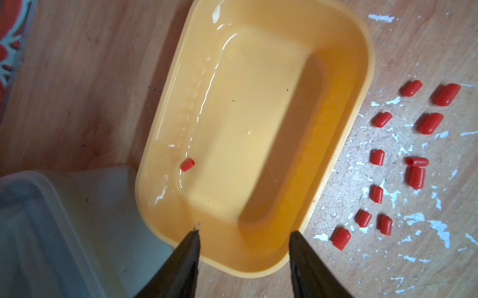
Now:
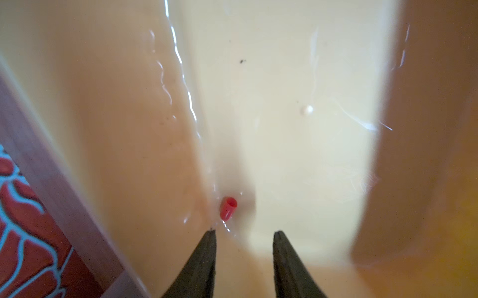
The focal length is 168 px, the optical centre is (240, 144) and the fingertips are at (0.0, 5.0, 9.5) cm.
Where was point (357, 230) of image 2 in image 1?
[246, 203]
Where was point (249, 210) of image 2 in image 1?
[197, 173]
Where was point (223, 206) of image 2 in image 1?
[183, 165]
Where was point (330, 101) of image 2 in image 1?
[257, 133]
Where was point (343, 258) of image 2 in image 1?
[234, 218]
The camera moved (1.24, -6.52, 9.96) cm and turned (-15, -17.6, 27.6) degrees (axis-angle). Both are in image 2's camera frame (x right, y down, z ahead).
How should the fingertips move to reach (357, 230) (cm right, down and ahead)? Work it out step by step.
Match in image 1: (246, 203)
Lens distortion: small
Without the rotation = (246, 203) rotated by (15, 17.6, -27.6) degrees = (314, 139)
Shift in y = 139 - 230 = -91 px
Pixels from centre = 139 - 144 = -5 px
Depth = (focal length * move down - pixels from centre * move ahead) / shift = (168 * (-6.52) - (-5) * 9.96) / (-91) = (-1095.36 - (-49.8)) / (-91) = -1045.56 / (-91) = 11.5 cm
Right of the camera ~ 8.0 cm
Down from the camera ~ 5.5 cm
Offset = (right, down, depth) - fingertips = (8.0, 5.5, 11.5) - (0.0, 5.0, 9.5) = (8.0, 0.5, 2.0) cm
Is that point where the fingertips would close? no
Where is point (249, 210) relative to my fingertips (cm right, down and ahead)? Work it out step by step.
Match in image 1: (197, 173)
Lens distortion: small
Without the rotation = (197, 173) rotated by (15, 17.6, -27.6) degrees = (255, 134)
Shift in y = 134 - 210 = -76 px
Pixels from centre = 134 - 144 = -10 px
Depth = (focal length * move down - pixels from centre * move ahead) / shift = (168 * (-6.52) - (-10) * 9.96) / (-76) = (-1095.36 - (-99.6)) / (-76) = -995.76 / (-76) = 13.1 cm
Right of the camera ~ 0.7 cm
Down from the camera ~ 4.9 cm
Offset = (right, down, depth) - fingertips = (0.7, 4.9, 13.1) - (0.0, 5.0, 9.5) = (0.7, -0.1, 3.6) cm
Is that point where the fingertips would close? no
